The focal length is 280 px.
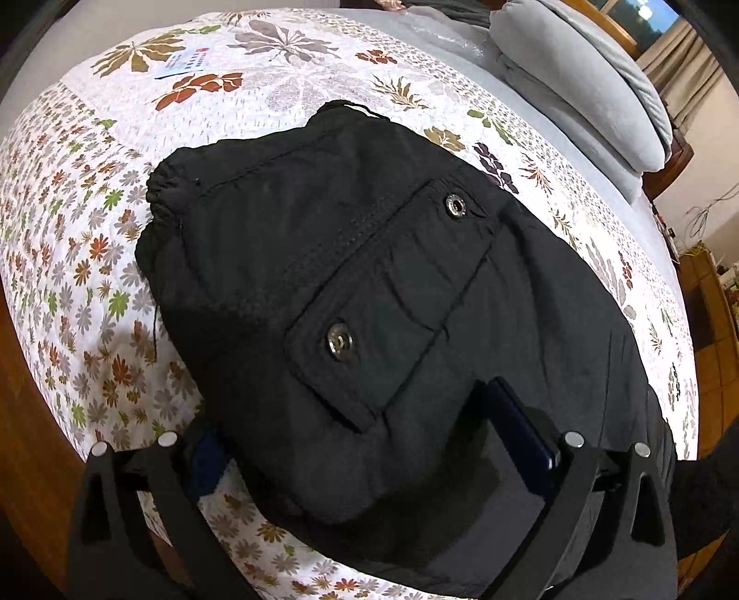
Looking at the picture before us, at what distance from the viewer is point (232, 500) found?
0.308 ft

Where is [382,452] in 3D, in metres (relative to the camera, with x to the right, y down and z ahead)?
(0.004, 0.053, 0.092)

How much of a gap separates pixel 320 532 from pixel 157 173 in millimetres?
153

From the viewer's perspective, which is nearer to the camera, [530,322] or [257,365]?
[257,365]

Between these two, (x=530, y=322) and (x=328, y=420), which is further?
(x=530, y=322)

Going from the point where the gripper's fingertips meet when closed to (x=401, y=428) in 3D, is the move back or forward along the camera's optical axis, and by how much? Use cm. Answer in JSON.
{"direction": "back", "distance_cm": 3.5}

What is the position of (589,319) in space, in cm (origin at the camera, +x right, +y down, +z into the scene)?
(13.4, 0.9, 13.6)

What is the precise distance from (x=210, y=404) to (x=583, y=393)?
18.6 centimetres

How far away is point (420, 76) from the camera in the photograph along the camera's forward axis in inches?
13.59

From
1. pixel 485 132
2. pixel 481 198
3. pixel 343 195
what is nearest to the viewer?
pixel 343 195

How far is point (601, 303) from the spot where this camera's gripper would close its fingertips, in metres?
0.16

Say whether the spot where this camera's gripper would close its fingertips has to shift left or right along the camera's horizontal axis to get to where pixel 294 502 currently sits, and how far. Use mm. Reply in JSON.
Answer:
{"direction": "left", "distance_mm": 26}

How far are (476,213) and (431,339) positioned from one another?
0.07m

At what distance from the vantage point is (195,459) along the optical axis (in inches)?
2.46

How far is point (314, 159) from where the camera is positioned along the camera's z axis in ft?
0.36

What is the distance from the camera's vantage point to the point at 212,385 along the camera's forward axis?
0.07 m

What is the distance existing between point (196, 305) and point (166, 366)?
0.06m

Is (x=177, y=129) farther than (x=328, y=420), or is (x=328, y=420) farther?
(x=177, y=129)

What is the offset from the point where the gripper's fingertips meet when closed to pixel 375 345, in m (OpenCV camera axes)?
(0.002, -0.020, -0.033)

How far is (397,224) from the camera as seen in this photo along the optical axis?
11.3 centimetres

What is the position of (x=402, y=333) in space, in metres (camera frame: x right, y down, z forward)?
(0.012, 0.011, 0.104)

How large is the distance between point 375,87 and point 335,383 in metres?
0.34

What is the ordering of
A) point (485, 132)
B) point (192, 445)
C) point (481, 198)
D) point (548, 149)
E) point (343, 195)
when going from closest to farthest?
point (192, 445) < point (343, 195) < point (481, 198) < point (485, 132) < point (548, 149)

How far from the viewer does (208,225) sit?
0.08m

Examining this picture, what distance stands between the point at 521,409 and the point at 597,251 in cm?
43.7

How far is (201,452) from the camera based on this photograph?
0.218ft

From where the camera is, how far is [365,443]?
0.09 m
